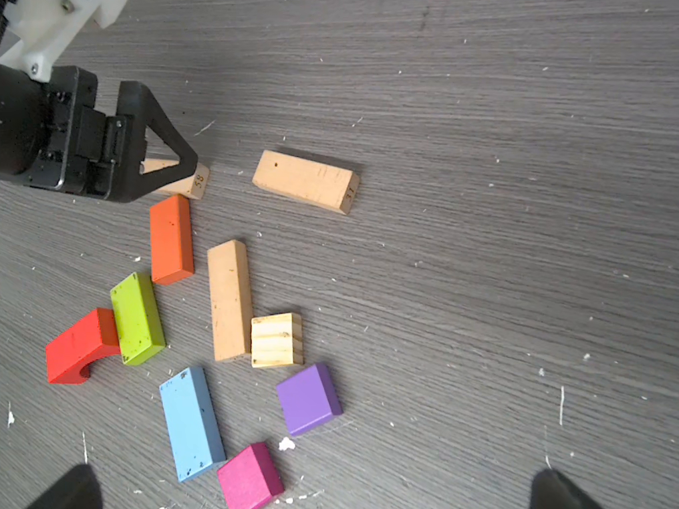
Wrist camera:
[request] How far are the tips of the gripper jaws from the magenta cube at <246, 476>?
1) 39.1 centimetres 2) 19.0 centimetres
[reply] 2
[request] Please identify which of the green block at <140, 332> and the purple cube at <309, 401> is closest to the gripper fingertips.
1) the green block 2) the purple cube
[reply] 2
[request] Tell the distance of the fingers tips to the red block at <86, 343>.
1) 13.4 centimetres 2) 29.4 centimetres
[reply] 2
